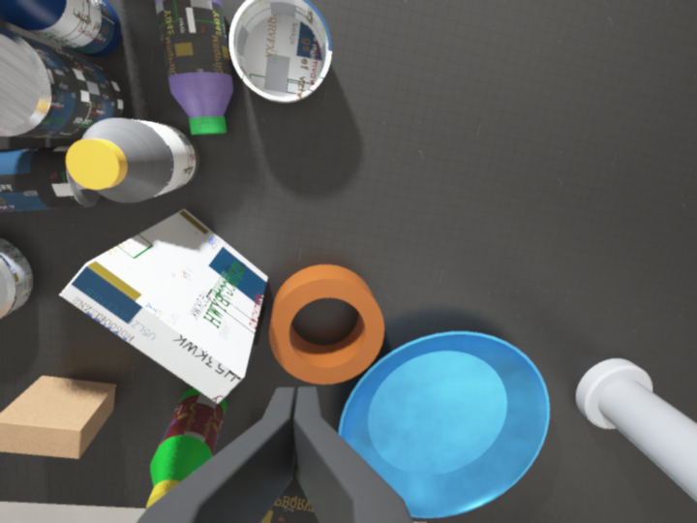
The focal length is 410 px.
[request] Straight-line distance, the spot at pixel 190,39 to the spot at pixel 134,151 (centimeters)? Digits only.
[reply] 11.4
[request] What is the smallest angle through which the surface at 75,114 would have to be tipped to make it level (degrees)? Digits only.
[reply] 90
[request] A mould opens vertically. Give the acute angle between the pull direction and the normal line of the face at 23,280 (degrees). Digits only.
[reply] 90
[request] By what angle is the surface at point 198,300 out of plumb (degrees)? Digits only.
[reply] 0
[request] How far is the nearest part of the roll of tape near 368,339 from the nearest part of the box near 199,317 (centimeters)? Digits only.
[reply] 1.8
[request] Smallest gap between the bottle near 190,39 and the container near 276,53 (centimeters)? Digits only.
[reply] 0.5
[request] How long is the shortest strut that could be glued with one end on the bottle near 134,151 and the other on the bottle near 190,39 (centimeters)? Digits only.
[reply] 0.8
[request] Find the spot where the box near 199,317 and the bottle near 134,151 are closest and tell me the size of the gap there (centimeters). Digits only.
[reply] 2.1
